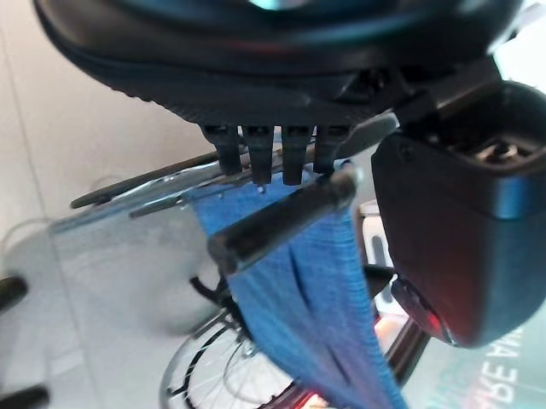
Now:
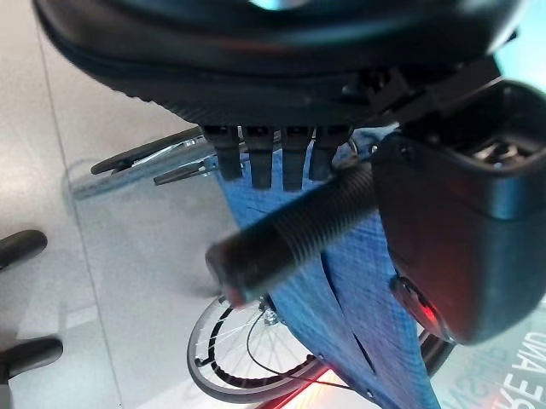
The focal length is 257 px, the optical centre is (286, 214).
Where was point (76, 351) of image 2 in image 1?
[65, 398]
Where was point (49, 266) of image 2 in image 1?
[31, 313]
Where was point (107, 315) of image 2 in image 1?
[94, 357]
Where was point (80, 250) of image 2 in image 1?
[62, 294]
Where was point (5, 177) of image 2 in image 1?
out of view
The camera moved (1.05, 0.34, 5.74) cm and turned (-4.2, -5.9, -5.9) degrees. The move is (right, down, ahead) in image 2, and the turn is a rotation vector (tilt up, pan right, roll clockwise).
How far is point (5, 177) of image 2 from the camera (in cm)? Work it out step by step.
Match in image 1: out of view, so can't triangulate
Depth by eye ≈ 52.3 cm
